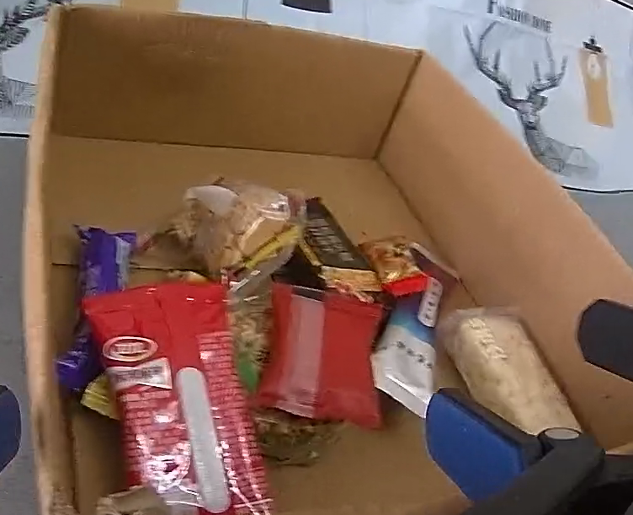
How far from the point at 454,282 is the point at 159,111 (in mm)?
237

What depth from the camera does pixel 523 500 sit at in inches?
3.10

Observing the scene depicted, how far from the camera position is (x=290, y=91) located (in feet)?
1.470

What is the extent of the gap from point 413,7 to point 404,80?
0.248 metres

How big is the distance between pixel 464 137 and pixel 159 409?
0.947 feet

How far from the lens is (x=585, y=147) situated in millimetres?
758

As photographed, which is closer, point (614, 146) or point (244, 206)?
point (244, 206)

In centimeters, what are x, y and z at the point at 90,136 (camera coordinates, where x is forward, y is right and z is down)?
(42.1, -16.0, -8.7)

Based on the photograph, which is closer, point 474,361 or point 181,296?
point 181,296

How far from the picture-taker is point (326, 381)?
26.8cm

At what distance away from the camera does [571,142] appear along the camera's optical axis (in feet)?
2.464

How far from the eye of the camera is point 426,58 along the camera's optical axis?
1.504 feet

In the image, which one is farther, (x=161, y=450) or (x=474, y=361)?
(x=474, y=361)

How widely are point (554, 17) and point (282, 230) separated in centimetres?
62.4

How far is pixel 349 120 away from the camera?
0.483m

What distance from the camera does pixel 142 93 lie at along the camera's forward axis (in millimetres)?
411

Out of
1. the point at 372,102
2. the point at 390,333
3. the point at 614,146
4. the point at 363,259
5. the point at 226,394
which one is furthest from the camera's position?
the point at 614,146

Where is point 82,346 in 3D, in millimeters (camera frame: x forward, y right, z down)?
(252, -99, 38)

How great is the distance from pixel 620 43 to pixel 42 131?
0.861m

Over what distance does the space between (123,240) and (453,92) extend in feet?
0.831

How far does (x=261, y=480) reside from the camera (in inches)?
9.16

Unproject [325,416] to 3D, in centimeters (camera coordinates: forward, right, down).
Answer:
(26.1, 0.5, 6.7)

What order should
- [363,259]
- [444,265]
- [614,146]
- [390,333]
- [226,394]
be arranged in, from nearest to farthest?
[226,394], [390,333], [363,259], [444,265], [614,146]
